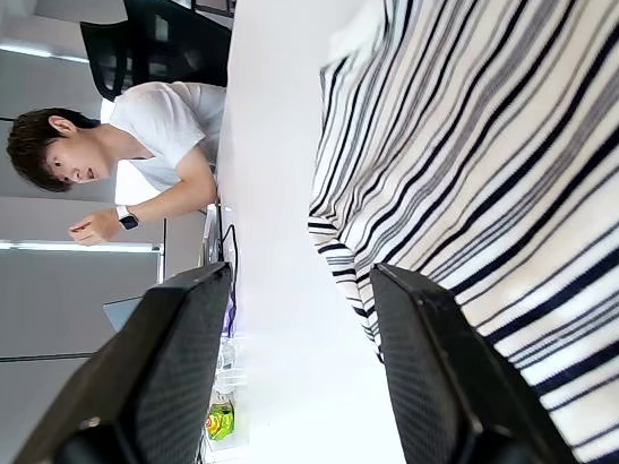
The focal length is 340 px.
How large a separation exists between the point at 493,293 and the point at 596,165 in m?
0.055

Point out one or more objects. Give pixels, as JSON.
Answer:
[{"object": "white table", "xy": [275, 136]}, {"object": "black office chair", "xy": [173, 35]}]

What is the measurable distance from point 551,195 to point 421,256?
69 mm

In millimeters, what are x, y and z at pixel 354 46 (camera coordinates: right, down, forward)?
(33, -133, 258)

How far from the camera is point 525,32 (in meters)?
0.132

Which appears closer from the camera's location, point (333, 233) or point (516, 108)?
point (516, 108)

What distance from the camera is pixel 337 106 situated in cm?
27.9

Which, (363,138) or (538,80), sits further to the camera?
(363,138)

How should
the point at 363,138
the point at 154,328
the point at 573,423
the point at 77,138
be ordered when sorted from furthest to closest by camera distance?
the point at 77,138 → the point at 363,138 → the point at 573,423 → the point at 154,328

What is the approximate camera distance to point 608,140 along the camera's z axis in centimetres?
10.3

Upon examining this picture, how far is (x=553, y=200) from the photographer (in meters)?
0.117

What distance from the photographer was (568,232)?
11.1cm

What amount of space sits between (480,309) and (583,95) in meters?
0.082

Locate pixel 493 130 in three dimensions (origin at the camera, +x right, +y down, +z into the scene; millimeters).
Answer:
(76, -41, 144)

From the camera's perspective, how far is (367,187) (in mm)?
233

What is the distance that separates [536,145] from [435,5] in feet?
0.330

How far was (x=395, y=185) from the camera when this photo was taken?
0.664ft

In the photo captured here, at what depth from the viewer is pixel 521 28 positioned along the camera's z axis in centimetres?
13.4
